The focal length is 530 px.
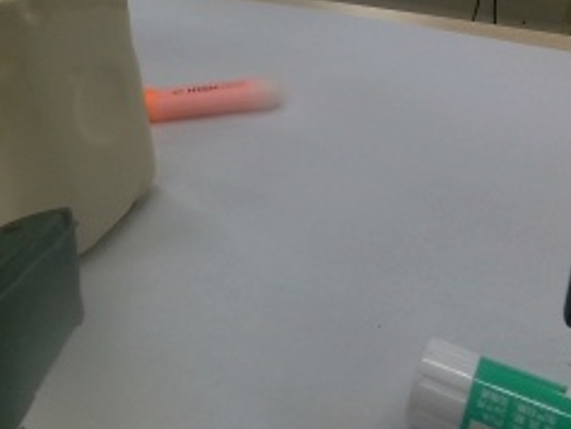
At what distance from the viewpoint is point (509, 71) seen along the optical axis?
358mm

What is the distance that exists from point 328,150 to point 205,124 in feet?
0.258

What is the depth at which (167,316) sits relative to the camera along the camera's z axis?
0.632 ft

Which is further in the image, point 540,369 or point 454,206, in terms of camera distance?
point 454,206

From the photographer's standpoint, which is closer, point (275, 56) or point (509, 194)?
point (509, 194)

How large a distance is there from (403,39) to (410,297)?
27.9 centimetres

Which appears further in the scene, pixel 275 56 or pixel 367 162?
pixel 275 56

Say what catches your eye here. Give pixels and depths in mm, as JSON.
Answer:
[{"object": "highlighter", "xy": [208, 100], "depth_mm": 315}]

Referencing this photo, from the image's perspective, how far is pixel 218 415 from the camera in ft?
0.528

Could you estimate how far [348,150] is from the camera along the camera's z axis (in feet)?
0.925

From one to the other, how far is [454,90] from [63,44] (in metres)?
0.247

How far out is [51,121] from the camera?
0.177 metres

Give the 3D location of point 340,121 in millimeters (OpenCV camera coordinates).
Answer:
(33, -55, 309)

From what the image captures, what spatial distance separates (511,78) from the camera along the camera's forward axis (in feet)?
1.144

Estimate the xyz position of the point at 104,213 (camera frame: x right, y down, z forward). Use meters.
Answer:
(-0.074, -0.001, 0.214)

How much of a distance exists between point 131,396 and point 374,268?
0.332ft

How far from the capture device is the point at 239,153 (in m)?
0.284

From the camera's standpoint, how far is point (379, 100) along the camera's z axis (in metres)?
0.330
